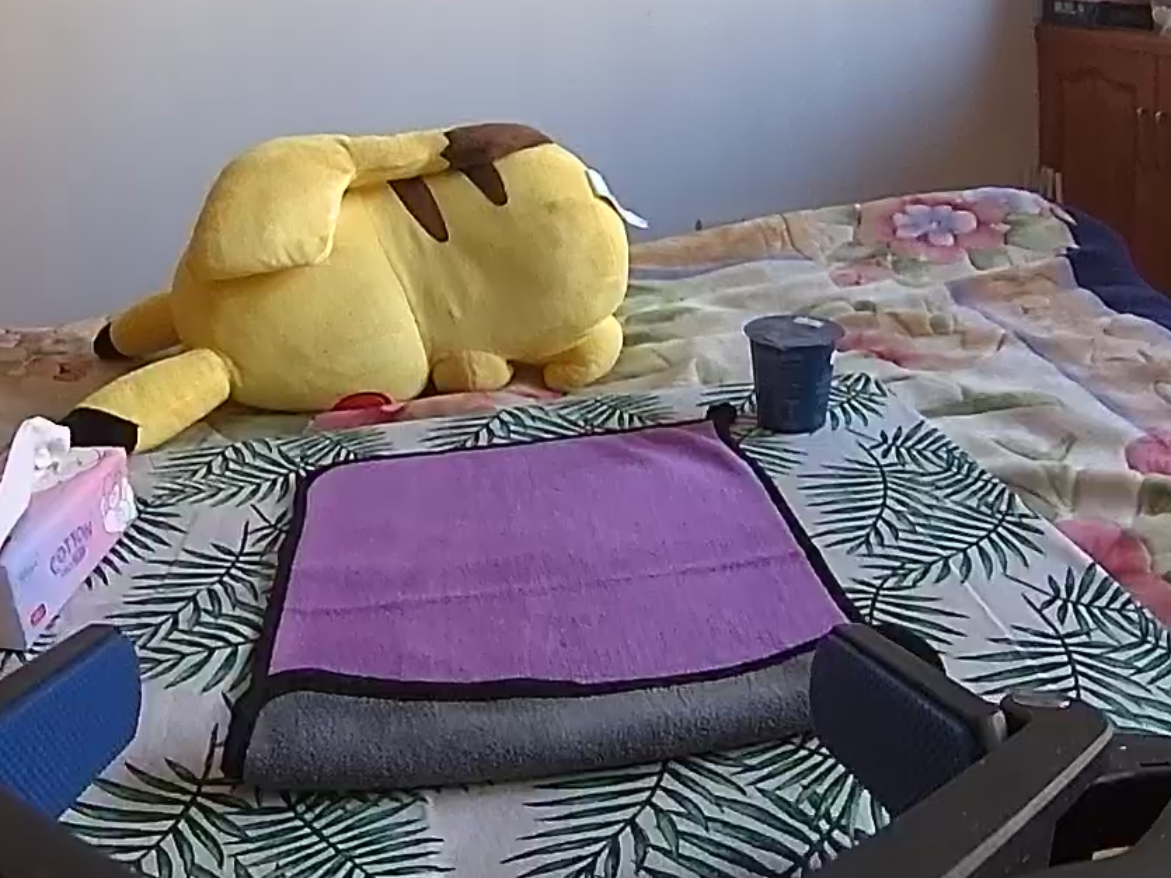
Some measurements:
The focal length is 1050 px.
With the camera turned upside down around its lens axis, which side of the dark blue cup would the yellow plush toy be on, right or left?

right

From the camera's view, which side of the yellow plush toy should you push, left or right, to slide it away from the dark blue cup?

right

